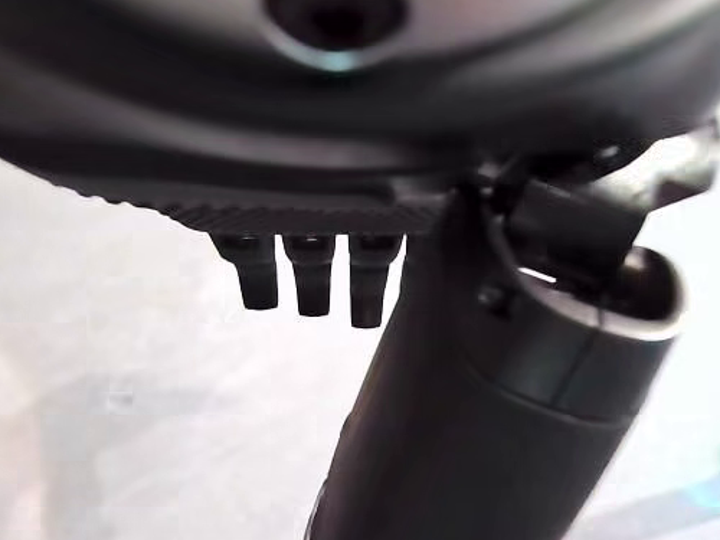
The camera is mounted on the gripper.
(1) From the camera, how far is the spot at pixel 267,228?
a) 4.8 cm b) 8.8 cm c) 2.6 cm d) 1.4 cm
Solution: b)
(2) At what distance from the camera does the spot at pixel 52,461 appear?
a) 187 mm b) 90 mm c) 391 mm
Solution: c)
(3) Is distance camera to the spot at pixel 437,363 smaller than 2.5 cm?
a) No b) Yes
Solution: a)
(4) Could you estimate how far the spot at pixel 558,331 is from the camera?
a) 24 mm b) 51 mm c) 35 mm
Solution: b)
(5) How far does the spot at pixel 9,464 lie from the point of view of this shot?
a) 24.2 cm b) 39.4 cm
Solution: b)
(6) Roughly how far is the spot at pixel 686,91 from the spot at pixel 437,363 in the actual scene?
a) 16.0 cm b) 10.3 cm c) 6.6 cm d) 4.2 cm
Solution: d)
